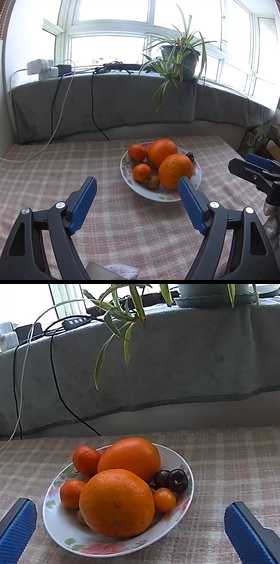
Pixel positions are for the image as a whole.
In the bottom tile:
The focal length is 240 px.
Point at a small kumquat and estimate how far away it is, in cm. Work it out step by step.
Location: (164, 499)
Opposite edges: (162, 488), (168, 512)
Size in pixels = √((168 - 162)² + (512 - 488)²) = 25 px
Real size ≈ 2.5 cm
Depth = focal length · real size / size in pixels = 240 · 2.5 / 25 = 24.0 cm
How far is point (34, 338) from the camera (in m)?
0.474
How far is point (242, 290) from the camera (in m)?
0.279
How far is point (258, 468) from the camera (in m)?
0.279
